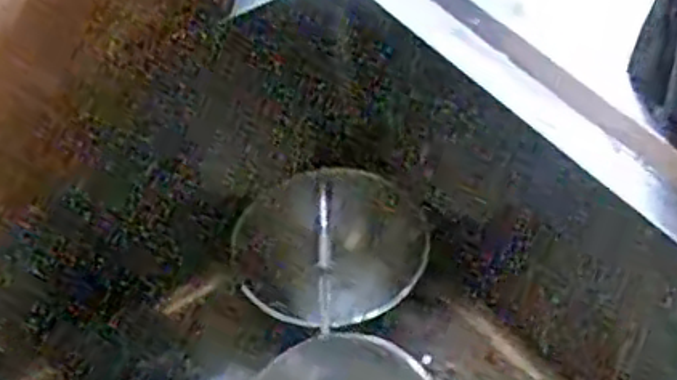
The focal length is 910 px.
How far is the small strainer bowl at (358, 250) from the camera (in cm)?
90.2
